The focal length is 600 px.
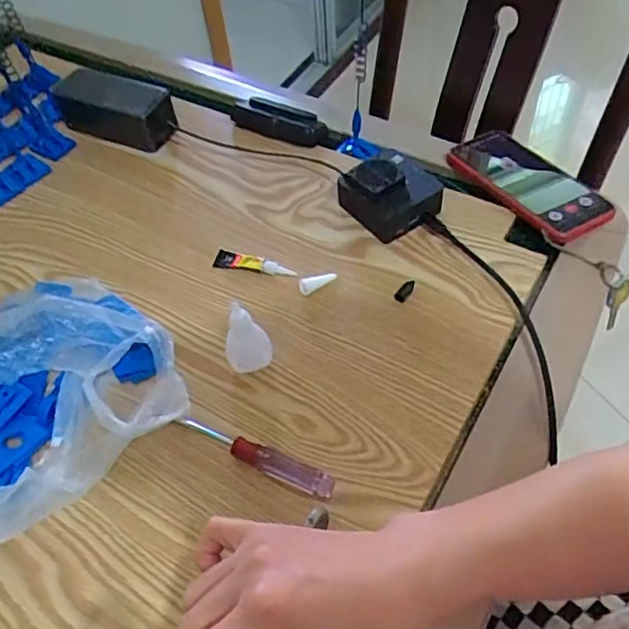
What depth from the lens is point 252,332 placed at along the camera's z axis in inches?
18.35

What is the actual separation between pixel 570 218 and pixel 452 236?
0.110 metres

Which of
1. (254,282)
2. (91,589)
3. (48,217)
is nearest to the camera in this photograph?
(91,589)

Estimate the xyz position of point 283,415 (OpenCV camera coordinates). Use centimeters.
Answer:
(-2.4, 7.8, 46.5)

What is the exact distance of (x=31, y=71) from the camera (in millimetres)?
736

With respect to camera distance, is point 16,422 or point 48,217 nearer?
point 16,422

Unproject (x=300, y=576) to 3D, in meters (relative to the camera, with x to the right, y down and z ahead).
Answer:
(-0.006, 0.116, 0.266)

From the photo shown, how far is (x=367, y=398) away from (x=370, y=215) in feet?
0.618

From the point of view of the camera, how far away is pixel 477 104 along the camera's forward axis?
1.430m

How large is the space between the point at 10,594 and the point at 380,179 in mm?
435

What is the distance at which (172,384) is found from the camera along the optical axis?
475 millimetres

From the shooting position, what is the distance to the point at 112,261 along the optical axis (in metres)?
0.576

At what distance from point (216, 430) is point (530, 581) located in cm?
23.8

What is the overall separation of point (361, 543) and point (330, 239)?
333 millimetres

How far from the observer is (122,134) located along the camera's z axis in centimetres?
66.8

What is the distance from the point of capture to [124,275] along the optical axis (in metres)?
0.563

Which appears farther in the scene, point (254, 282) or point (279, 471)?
point (254, 282)

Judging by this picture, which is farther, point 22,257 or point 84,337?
point 22,257

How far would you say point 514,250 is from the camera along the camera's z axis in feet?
1.811

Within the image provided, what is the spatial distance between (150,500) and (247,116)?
1.424 ft

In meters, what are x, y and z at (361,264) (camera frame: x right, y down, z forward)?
(0.044, -0.046, 0.554)

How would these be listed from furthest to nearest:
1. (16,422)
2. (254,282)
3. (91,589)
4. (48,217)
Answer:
(48,217) > (254,282) > (16,422) > (91,589)

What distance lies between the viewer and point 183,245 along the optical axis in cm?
58.2
